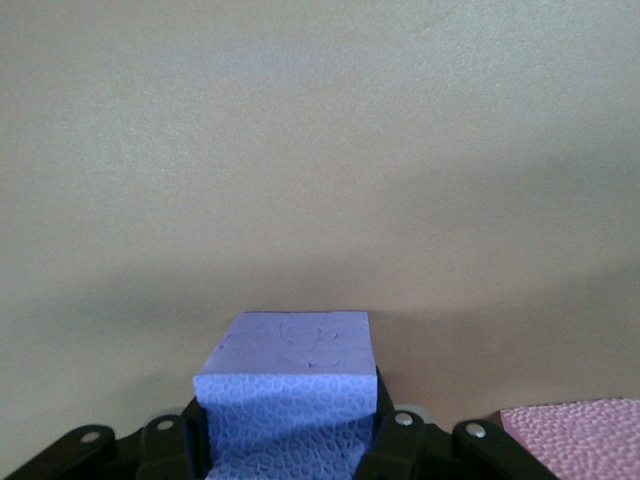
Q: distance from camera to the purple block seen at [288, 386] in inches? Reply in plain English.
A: By my estimate, the purple block seen at [288, 386] is 4.6 inches from the camera.
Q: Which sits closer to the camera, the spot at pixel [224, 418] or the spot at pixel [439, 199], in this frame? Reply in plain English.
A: Checking the spot at pixel [224, 418] against the spot at pixel [439, 199], the one with less depth is the spot at pixel [224, 418].
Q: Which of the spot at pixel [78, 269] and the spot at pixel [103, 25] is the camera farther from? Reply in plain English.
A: When the spot at pixel [78, 269] and the spot at pixel [103, 25] are compared by camera distance, the farther is the spot at pixel [78, 269].
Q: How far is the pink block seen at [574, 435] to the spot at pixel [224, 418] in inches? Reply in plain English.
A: Between the pink block seen at [574, 435] and the spot at pixel [224, 418], the distance is 6.1 inches.
